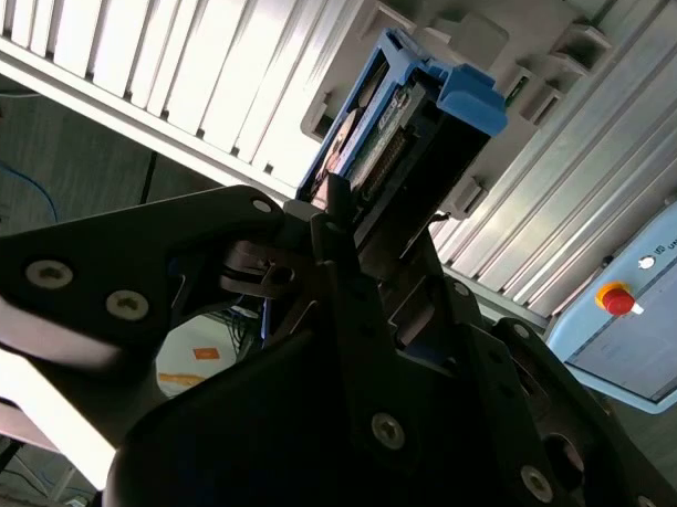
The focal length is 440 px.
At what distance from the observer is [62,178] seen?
1.365 m

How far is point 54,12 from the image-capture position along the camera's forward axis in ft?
1.321

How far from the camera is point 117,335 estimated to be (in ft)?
0.211

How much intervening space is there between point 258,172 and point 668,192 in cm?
43.9

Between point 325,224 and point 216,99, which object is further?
point 216,99

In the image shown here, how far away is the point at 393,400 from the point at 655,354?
61.1 centimetres

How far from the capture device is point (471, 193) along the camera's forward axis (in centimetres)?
44.5

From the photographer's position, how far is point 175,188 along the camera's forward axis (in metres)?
1.362

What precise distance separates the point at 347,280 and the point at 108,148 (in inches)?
56.47

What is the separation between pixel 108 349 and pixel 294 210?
71mm

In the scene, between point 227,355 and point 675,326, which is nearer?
point 675,326

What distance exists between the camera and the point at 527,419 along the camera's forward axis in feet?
0.268

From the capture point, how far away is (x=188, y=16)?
1.311 feet

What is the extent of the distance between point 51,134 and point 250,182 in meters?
1.149

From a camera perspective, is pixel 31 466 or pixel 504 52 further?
pixel 31 466

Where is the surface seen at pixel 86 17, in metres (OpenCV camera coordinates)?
(-0.235, -0.221, 0.404)

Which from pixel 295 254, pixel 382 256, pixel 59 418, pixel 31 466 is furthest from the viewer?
pixel 31 466

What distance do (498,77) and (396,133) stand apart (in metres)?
0.329

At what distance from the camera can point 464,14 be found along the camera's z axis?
38.4 centimetres

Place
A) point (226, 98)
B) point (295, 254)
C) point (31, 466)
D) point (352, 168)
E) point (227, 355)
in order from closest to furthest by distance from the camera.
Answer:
point (295, 254)
point (352, 168)
point (226, 98)
point (227, 355)
point (31, 466)

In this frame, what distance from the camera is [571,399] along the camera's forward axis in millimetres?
101

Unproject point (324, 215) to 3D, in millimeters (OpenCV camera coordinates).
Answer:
(-4, -10, 122)

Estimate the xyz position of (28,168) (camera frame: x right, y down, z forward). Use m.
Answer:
(-0.974, -0.267, 1.354)
